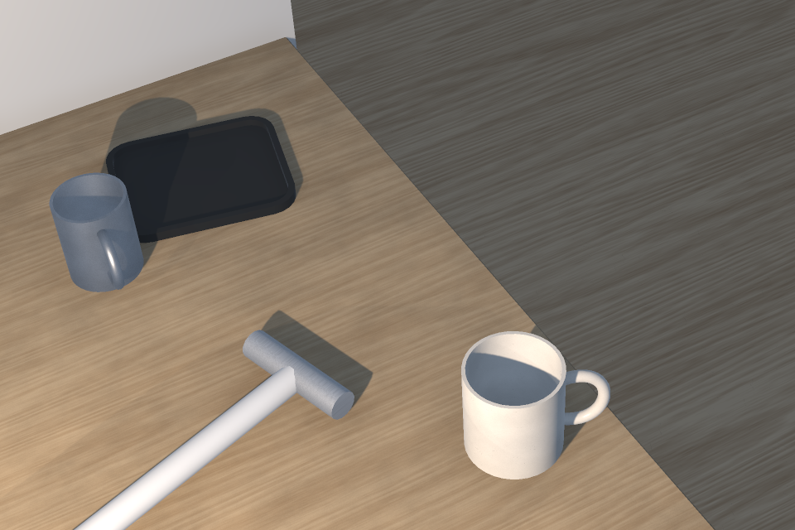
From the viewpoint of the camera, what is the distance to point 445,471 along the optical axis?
1.138 meters

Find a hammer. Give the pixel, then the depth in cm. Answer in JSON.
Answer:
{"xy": [228, 428], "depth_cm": 115.3}

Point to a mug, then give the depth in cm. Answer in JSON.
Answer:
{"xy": [520, 383], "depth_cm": 116.5}

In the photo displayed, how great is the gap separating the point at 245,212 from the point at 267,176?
0.208 feet

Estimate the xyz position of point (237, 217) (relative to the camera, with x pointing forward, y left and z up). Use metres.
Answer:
(1.368, 0.155, 0.046)

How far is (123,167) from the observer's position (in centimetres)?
144.0

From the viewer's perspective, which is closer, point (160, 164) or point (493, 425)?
point (493, 425)

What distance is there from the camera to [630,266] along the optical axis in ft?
8.173

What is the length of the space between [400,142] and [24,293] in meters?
1.529

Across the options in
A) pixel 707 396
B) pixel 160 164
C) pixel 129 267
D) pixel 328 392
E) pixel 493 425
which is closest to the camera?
pixel 493 425

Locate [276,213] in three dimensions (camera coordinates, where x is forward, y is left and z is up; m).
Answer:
(1.379, 0.118, 0.050)

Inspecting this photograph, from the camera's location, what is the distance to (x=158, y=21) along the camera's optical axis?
4.943 feet

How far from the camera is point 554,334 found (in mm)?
2383

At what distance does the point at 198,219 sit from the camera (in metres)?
1.364

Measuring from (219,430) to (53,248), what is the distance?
319mm

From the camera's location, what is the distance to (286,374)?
3.904 ft

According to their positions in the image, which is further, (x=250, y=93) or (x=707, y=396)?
(x=707, y=396)

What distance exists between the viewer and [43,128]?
1500mm

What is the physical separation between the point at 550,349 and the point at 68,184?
0.481 meters
